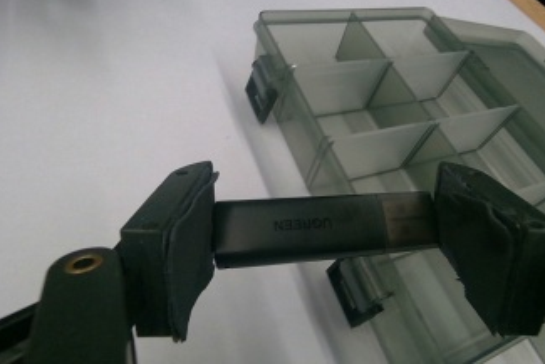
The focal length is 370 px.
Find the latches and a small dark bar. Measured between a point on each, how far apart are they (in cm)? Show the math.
Latches: pixel (262, 89), depth ≈ 20.0 cm
Small dark bar: pixel (321, 228), depth ≈ 8.3 cm
Difference in the image plane ≈ 6.0 cm
Depth difference = 20.0 − 8.3 = 11.7 cm
Distance = √(difference in the image plane² + depth difference²) = √(6.0² + 11.7²) = 13.1 cm
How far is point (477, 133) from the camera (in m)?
0.218
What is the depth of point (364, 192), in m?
0.203
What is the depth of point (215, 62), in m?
0.240
